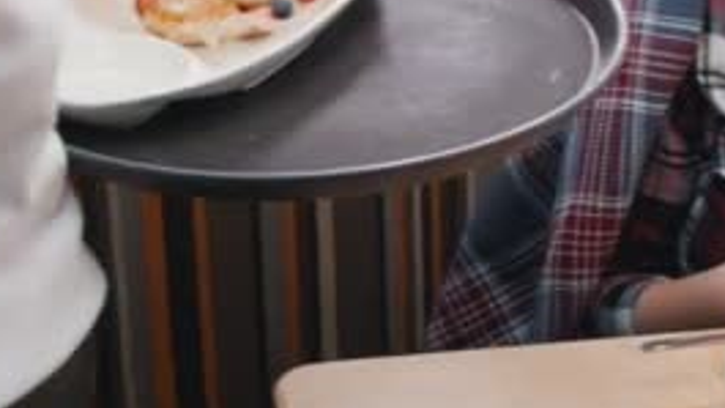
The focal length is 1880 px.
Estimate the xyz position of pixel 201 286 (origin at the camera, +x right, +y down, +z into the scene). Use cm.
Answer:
(-17, 9, 206)

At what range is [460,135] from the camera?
4.14 feet

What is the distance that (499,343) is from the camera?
1.89 meters

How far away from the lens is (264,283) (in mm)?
2073

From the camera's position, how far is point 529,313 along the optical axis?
1.88 metres

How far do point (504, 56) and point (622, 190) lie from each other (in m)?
0.43

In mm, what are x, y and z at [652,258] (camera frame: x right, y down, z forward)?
(284, 53, 1832)

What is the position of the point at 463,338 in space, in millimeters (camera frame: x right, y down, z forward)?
(103, 136, 1910)

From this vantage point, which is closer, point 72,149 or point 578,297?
point 72,149

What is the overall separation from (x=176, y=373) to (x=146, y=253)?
0.14 meters

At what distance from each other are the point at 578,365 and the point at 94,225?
30.9 inches

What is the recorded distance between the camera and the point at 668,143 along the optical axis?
181 centimetres

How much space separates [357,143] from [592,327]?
2.01 ft

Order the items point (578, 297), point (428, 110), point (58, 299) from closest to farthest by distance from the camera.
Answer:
point (58, 299)
point (428, 110)
point (578, 297)

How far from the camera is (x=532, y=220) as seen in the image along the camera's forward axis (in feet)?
6.17

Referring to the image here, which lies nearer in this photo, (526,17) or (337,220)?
(526,17)

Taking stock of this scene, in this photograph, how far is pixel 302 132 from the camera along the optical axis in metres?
1.29

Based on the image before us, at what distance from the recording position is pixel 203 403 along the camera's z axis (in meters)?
2.09

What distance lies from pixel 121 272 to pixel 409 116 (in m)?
0.80

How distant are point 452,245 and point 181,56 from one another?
0.80 metres

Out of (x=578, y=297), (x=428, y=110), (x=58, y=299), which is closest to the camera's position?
(x=58, y=299)

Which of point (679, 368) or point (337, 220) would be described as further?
point (337, 220)

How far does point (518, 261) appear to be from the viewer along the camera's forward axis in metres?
1.89
